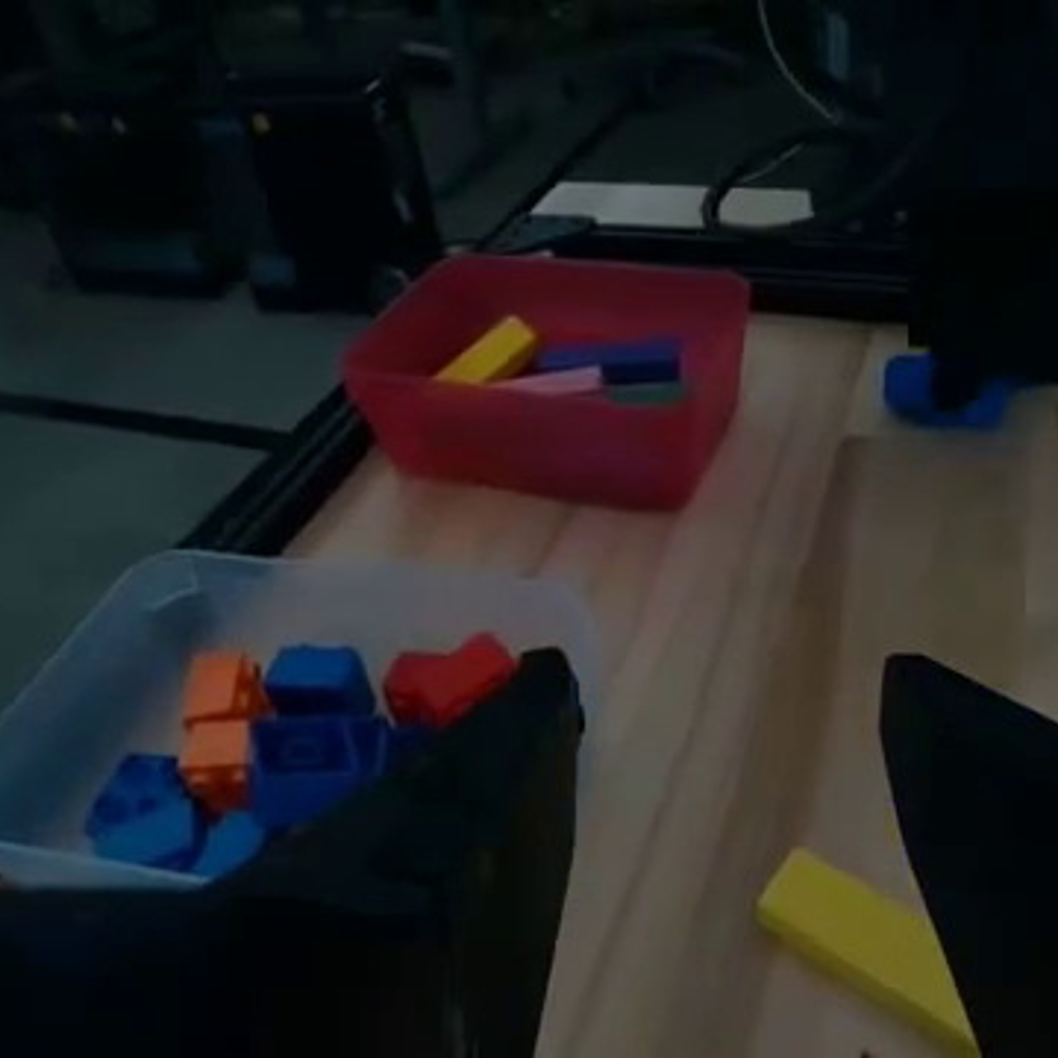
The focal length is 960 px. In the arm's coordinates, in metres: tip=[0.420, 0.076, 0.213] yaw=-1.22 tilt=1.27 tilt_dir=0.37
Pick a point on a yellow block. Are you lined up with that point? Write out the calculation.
Yellow block: at (865, 947)
Spot straight below the gripper: below the picture
Gap right in the picture ~ 0.035 m
Gap up in the picture ~ 0.075 m
Picture right, in the arm's axes = (cos(yaw), sin(yaw)) = (cos(-1.22), sin(-1.22)) = (0.344, -0.939)
Picture up, in the arm's axes = (-sin(yaw), cos(yaw)) = (0.939, 0.344)
Move = gap right * picture right + gap up * picture up = 0.035 * (0.344, -0.939) + 0.075 * (0.939, 0.344) = (0.082, -0.007) m
Target = tip + move = (0.420, 0.076) + (0.082, -0.007) = (0.502, 0.069) m
Distance to move = sqrt(0.082**2 + (-0.007)**2) = 0.082 m
Lined up (within 0.02 m)? 0.082 >= 0.02, so no
